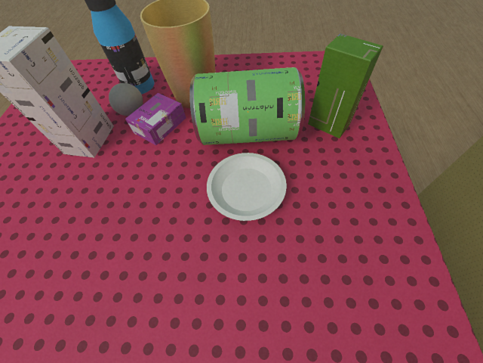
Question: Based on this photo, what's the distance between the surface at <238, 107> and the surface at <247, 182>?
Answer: 0.075 metres

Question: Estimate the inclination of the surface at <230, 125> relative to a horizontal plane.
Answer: 74°

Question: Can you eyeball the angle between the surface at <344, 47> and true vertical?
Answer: 89°

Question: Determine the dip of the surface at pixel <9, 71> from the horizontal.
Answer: 90°

